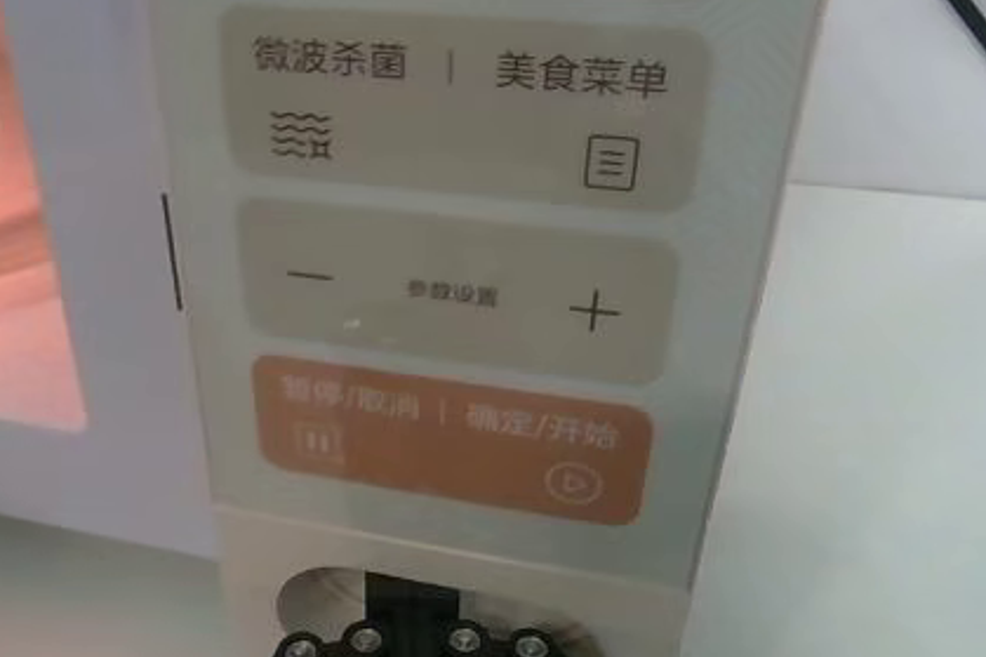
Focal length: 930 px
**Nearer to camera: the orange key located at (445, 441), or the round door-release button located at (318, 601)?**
the orange key

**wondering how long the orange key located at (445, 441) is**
about 5.9 centimetres

